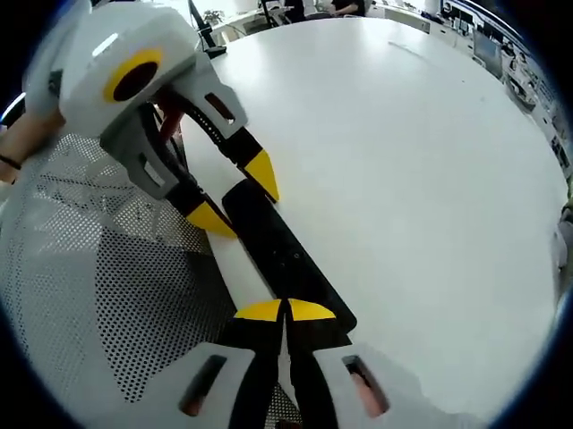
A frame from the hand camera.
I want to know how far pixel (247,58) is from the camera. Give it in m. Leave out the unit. 0.35
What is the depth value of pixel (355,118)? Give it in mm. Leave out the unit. 194
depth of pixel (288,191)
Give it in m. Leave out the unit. 0.17
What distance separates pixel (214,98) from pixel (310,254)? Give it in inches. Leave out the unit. 5
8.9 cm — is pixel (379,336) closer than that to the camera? no
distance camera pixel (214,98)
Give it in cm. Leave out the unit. 10
